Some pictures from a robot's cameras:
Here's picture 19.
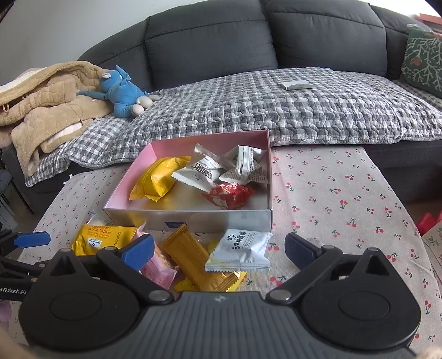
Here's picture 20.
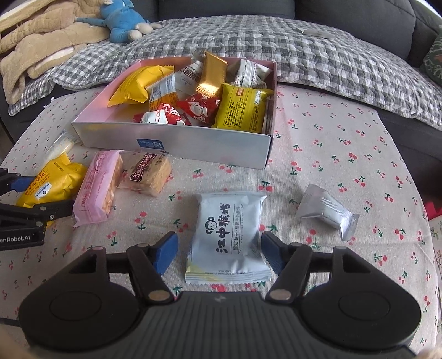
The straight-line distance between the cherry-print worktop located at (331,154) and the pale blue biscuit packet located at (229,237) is 16.2 cm.
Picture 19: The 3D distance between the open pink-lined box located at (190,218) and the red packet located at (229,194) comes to 5.7 cm.
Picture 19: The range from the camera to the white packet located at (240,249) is 19.6 cm.
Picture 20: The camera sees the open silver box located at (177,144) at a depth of 20.2 cm.
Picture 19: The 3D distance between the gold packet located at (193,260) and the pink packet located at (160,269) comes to 3.7 cm.
